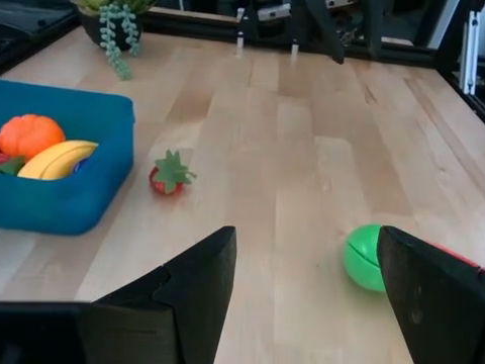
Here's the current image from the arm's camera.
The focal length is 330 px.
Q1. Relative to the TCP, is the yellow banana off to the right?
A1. no

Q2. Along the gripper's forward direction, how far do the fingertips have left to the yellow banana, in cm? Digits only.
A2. 17

